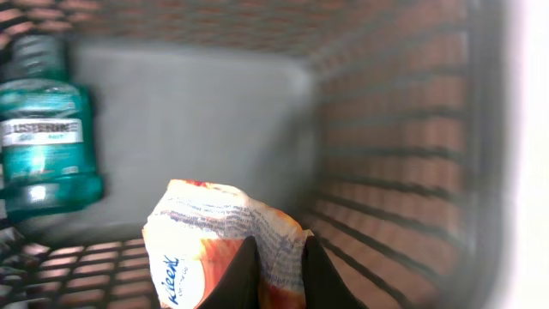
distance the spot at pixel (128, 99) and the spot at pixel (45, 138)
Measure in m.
I get 0.092 m.

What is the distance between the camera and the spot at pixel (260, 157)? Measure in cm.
The spot at pixel (260, 157) sits about 39.3 cm away.

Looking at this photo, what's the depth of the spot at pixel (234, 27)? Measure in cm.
Estimated at 31.4 cm.

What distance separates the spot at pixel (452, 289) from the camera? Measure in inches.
It's about 8.3 in away.

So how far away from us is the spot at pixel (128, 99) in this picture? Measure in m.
0.330 m.

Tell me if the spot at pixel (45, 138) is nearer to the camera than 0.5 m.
yes

